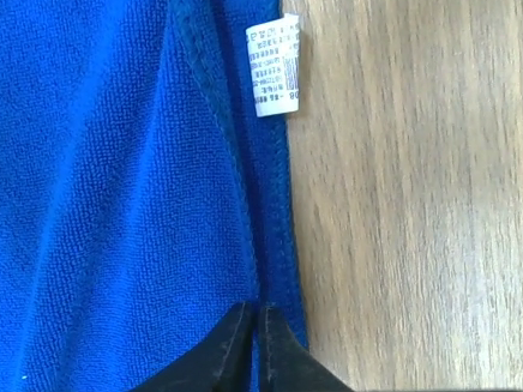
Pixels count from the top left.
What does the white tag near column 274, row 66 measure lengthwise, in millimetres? 26 millimetres
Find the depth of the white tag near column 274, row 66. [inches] 5.3 inches
